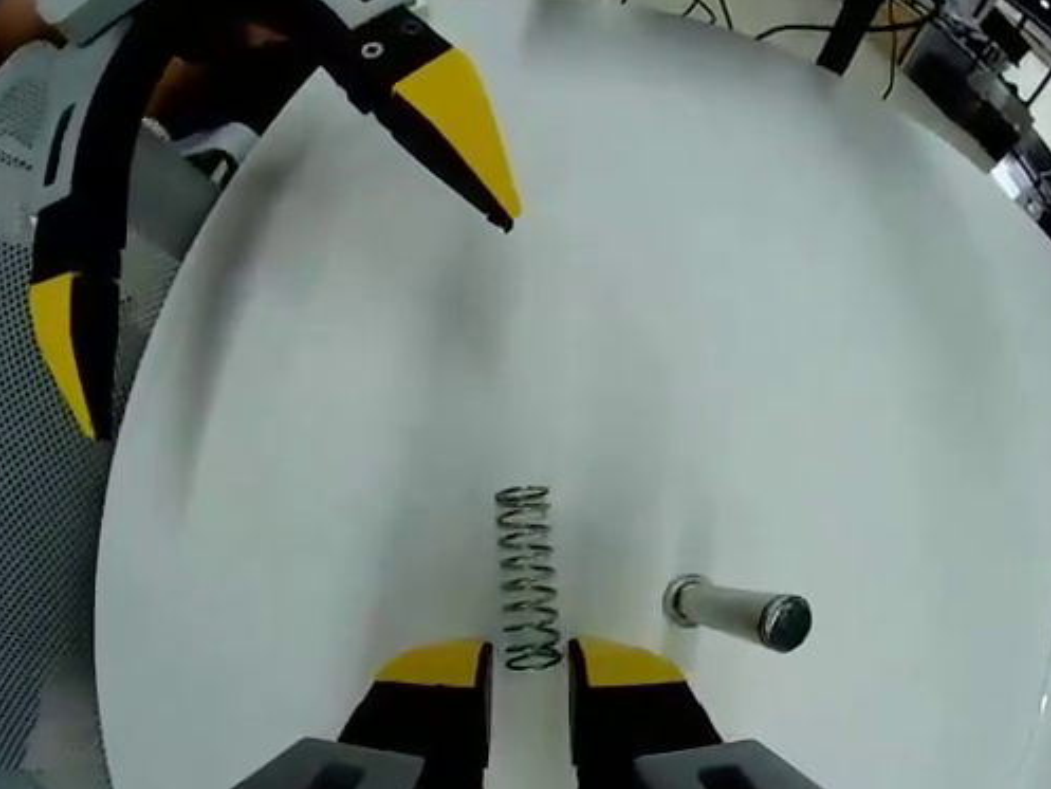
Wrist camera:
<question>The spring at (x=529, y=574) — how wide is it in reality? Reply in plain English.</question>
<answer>The spring at (x=529, y=574) measures 15 millimetres across.</answer>
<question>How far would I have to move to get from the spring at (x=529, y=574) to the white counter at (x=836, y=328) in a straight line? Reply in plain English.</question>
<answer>Taking depth into account, the spring at (x=529, y=574) and the white counter at (x=836, y=328) are 159 millimetres apart.</answer>
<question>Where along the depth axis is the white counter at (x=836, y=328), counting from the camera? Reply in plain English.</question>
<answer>The distance between the lens and the white counter at (x=836, y=328) is 150 millimetres.</answer>
